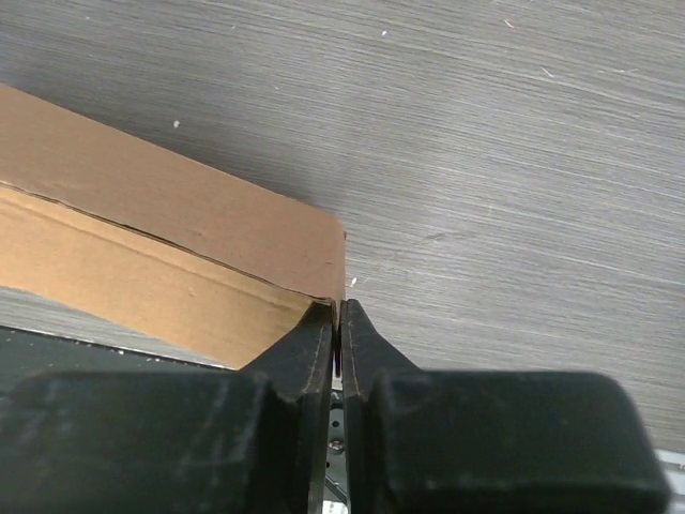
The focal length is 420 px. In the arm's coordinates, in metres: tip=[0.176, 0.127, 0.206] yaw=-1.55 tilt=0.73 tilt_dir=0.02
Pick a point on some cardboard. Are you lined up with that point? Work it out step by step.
Cardboard: pixel (124, 230)
Where the gripper would land if lowered straight down: (339, 245)
Gap right in the image ~ -0.064 m
Gap up in the image ~ 0.028 m
Image right, in the arm's axes = (cos(yaw), sin(yaw)) = (cos(-1.55), sin(-1.55)) = (0.021, -1.000)
Image up, in the arm's axes = (-sin(yaw), cos(yaw)) = (1.000, 0.021)
Move = gap right * image right + gap up * image up = -0.064 * (0.021, -1.000) + 0.028 * (1.000, 0.021) = (0.027, 0.065) m
New position = tip + move = (0.176, 0.127) + (0.027, 0.065) = (0.203, 0.192) m
Distance to move = sqrt(0.027**2 + 0.065**2) = 0.070 m
Lined up (within 0.02 m)? 0.070 >= 0.02, so no
